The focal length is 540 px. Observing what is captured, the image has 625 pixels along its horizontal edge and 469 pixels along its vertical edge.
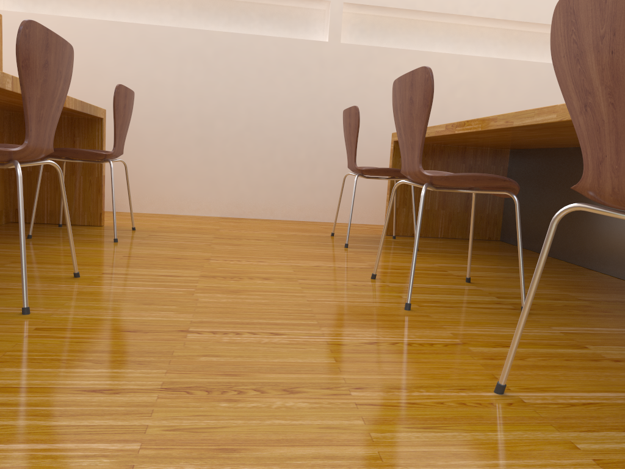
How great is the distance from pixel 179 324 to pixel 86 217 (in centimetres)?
179

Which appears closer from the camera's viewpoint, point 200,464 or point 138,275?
point 200,464

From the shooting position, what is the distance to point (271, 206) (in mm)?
3707

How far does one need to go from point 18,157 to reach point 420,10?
3036 mm

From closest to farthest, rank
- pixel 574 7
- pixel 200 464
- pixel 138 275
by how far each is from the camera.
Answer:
1. pixel 200 464
2. pixel 574 7
3. pixel 138 275

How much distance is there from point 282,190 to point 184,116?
804 millimetres

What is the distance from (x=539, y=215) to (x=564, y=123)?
1451 millimetres

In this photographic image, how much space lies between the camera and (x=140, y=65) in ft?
11.4

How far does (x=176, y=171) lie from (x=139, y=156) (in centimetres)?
25

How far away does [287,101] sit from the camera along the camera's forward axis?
3625 millimetres

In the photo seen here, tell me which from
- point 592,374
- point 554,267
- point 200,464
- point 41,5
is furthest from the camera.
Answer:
point 41,5

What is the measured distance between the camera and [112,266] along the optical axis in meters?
1.88

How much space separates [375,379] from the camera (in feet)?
3.37

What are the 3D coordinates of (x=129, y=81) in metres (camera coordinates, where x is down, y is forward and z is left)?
(-0.98, 3.48, 1.17)

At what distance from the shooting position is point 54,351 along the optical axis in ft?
3.49

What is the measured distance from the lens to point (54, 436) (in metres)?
0.75

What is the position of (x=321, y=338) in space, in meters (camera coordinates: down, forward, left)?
(0.24, 1.25, -0.02)

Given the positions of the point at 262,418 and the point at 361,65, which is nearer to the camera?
the point at 262,418

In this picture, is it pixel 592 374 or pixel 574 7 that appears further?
pixel 592 374

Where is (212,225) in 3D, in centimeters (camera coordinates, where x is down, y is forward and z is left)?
(-5, 318, 59)

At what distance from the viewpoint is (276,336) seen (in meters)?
1.24

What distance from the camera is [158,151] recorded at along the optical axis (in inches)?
140

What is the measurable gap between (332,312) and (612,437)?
757 millimetres
